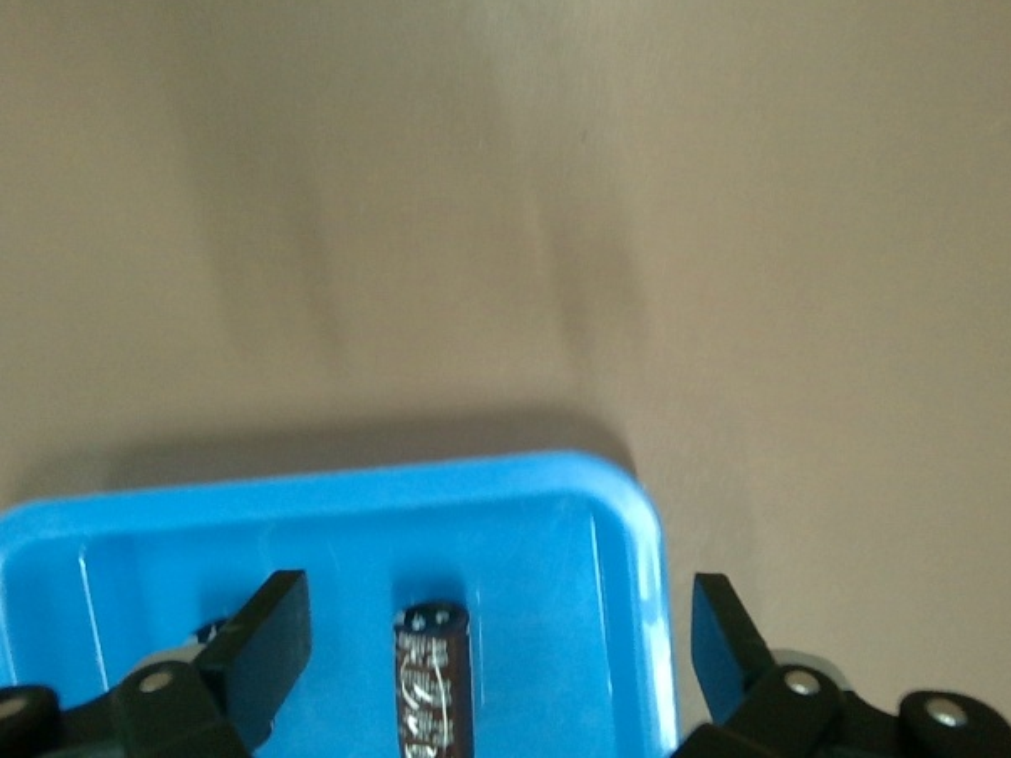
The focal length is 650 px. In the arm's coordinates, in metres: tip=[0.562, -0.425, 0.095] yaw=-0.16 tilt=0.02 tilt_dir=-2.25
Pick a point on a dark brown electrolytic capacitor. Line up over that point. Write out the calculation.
Dark brown electrolytic capacitor: pixel (433, 683)
Going straight down, the gripper lands at: (519, 490)
Gap right in the picture: about -0.032 m
Gap up in the picture: about -0.065 m
Picture right, in the arm's axes = (cos(yaw), sin(yaw)) = (cos(-0.16), sin(-0.16)) = (0.987, -0.159)
Picture up, in the arm's axes = (-sin(yaw), cos(yaw)) = (0.159, 0.987)
Move = gap right * picture right + gap up * picture up = -0.032 * (0.987, -0.159) + (-0.065) * (0.159, 0.987) = (-0.042, -0.059) m
Target = tip + move = (0.562, -0.425) + (-0.042, -0.059) = (0.520, -0.484) m
Distance to move = sqrt((-0.042)^2 + (-0.059)^2) = 0.072 m
Lined up to begin with (within 0.02 m)? 0.072 >= 0.02, so no
